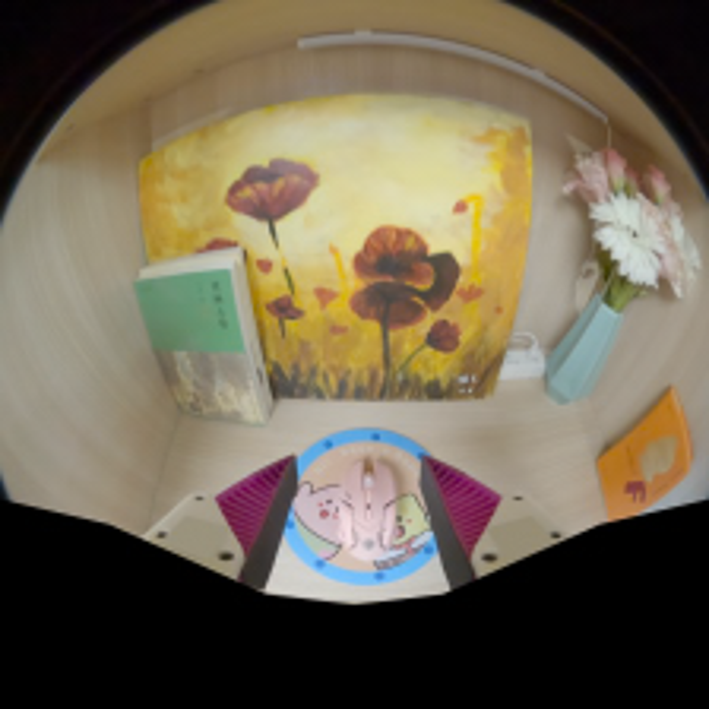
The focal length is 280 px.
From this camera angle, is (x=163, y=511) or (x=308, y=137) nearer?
(x=308, y=137)

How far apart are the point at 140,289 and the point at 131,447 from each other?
216 millimetres

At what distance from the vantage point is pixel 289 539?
0.271 metres

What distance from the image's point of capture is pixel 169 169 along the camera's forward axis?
0.731 feet

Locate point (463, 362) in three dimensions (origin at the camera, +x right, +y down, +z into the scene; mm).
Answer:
(147, 12, 356)

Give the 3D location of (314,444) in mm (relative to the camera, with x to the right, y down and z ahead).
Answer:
(-55, 125, 364)

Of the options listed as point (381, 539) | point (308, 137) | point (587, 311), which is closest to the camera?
point (308, 137)

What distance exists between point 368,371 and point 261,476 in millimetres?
262

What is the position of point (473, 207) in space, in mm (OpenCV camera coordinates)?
(124, -153, 242)

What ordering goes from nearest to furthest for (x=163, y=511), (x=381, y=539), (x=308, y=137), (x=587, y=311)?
(x=308, y=137) → (x=381, y=539) → (x=163, y=511) → (x=587, y=311)

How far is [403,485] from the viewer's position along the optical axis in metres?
0.318

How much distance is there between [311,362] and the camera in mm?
372

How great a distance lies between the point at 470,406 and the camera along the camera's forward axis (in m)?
0.396

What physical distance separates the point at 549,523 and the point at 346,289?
0.954 ft

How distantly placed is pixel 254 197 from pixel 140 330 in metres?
0.240

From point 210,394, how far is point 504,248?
1.403 ft

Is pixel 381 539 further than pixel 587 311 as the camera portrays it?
No

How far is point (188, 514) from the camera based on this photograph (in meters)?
0.079

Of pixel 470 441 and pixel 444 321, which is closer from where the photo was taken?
pixel 444 321

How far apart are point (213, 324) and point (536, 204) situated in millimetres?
453

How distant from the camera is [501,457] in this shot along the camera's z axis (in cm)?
33.3

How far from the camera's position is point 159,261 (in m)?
0.297

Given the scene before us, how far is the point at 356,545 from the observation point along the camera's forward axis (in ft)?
0.800
